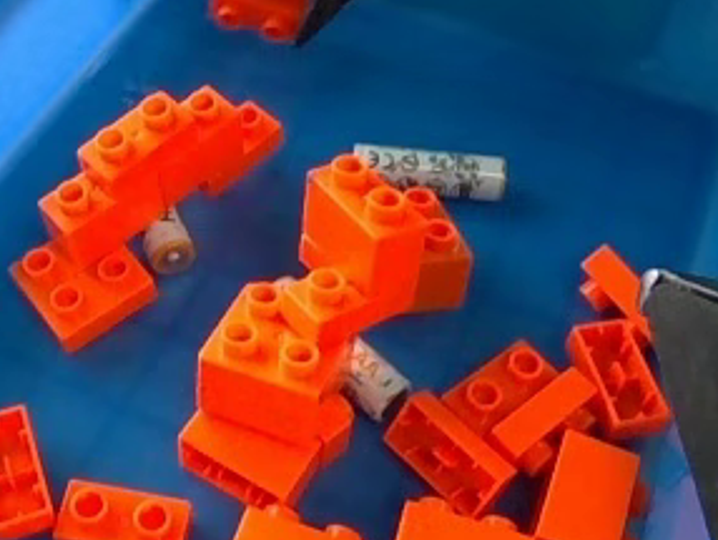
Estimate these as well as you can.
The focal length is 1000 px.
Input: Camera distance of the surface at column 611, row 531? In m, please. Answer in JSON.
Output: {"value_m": 0.225}
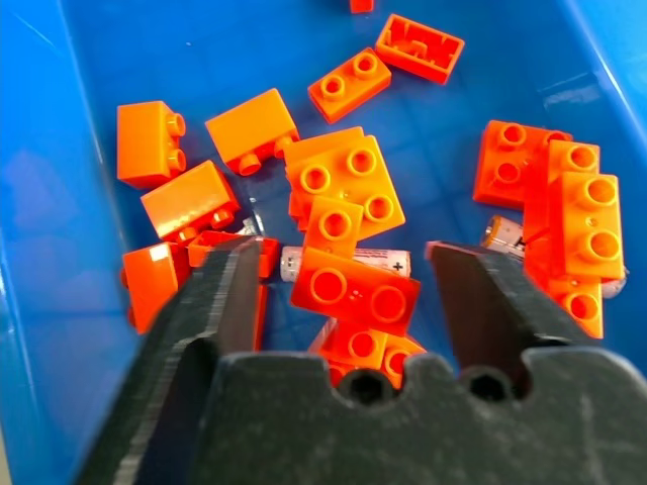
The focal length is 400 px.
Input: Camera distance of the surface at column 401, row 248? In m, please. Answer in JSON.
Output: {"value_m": 0.150}
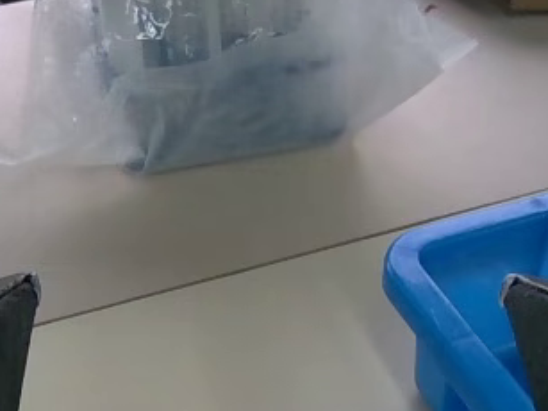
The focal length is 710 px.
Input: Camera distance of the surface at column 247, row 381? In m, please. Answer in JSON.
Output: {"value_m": 0.245}
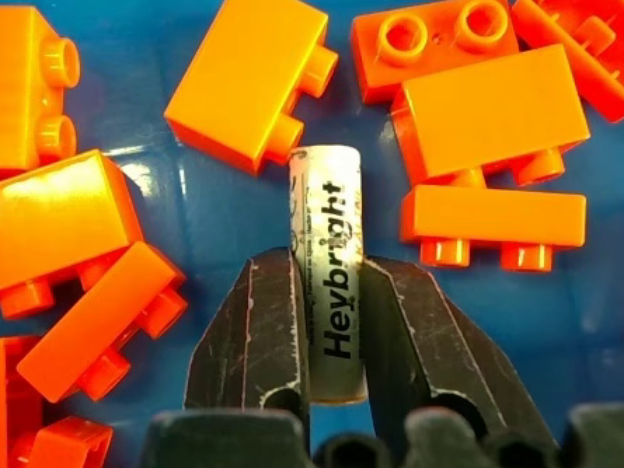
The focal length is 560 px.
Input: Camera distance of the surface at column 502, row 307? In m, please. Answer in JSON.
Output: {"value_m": 0.110}
